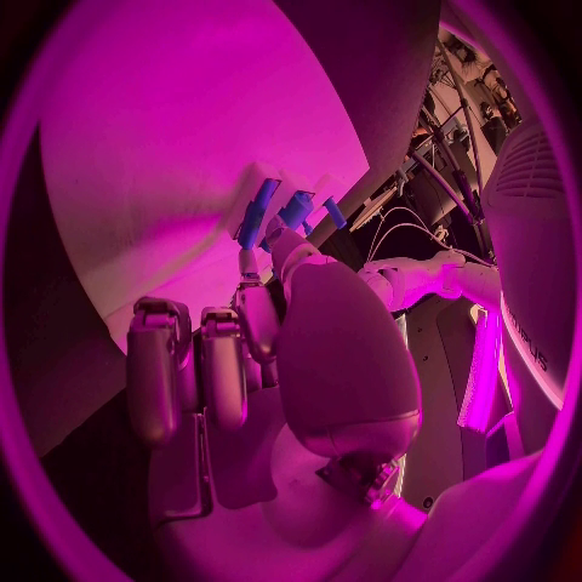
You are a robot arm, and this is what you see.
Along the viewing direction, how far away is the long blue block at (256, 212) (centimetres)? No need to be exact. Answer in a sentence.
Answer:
That's 12cm.
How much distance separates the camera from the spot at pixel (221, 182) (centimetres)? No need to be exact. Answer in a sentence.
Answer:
That's 9cm.
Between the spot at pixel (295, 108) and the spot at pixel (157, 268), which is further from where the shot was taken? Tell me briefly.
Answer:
The spot at pixel (157, 268), I'd say.
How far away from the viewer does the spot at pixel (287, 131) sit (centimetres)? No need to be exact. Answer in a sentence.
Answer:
I'd estimate 9cm.
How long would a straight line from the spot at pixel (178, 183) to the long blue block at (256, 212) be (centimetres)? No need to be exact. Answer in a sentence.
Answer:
The distance is about 6cm.
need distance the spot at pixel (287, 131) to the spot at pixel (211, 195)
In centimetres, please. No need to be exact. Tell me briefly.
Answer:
Estimated: 6cm.
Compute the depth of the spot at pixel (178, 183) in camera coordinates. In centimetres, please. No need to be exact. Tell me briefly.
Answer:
7cm from the camera.
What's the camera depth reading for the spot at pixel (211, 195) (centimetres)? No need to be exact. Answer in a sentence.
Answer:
It's roughly 10cm from the lens.
